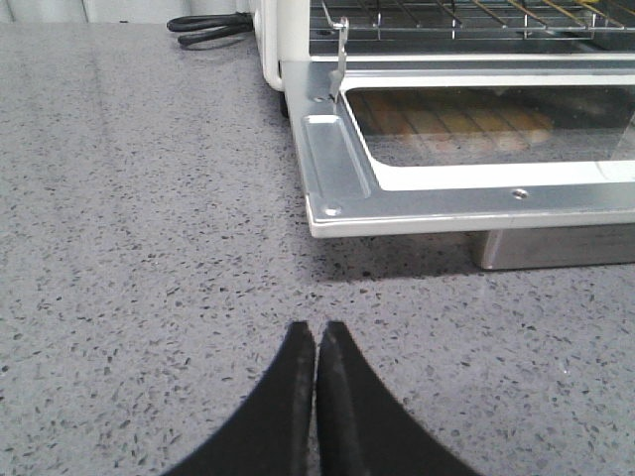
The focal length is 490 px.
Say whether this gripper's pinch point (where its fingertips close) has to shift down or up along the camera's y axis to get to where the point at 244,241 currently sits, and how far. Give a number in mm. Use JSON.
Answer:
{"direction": "up", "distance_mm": 23}

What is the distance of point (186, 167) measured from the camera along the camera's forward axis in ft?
0.91

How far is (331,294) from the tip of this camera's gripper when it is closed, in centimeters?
7.6

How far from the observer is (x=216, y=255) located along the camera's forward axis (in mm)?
212

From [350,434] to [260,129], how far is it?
0.876 ft

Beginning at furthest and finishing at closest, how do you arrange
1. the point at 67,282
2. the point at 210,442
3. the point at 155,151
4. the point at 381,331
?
the point at 155,151 > the point at 67,282 > the point at 381,331 > the point at 210,442

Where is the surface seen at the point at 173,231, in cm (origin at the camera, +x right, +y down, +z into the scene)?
(-6.7, 0.6, 22.6)

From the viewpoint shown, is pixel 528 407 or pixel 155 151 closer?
pixel 528 407

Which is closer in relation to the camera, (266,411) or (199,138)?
(266,411)

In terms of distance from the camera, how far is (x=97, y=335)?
0.18m

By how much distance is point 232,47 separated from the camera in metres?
0.47

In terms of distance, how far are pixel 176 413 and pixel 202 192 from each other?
12.7cm

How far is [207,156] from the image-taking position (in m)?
0.29

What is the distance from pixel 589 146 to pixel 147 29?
0.44m

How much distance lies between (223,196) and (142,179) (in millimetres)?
49

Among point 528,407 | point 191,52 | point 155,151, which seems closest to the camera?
point 528,407

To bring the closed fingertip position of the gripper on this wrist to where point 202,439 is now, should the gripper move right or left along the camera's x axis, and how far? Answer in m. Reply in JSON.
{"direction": "left", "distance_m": 0.033}

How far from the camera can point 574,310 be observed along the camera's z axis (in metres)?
0.18

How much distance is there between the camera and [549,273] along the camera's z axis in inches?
7.97

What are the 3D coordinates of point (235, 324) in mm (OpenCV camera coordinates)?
(-30, 39, 180)

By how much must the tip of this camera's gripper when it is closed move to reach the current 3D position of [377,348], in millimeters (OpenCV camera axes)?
(21, 12, 54)

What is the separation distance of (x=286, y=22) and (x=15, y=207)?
0.572 ft

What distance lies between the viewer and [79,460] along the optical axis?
13.9 centimetres

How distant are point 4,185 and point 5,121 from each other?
94 millimetres

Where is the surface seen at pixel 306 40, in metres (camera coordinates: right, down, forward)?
(-0.007, -0.105, 0.290)

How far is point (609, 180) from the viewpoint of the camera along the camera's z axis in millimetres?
207
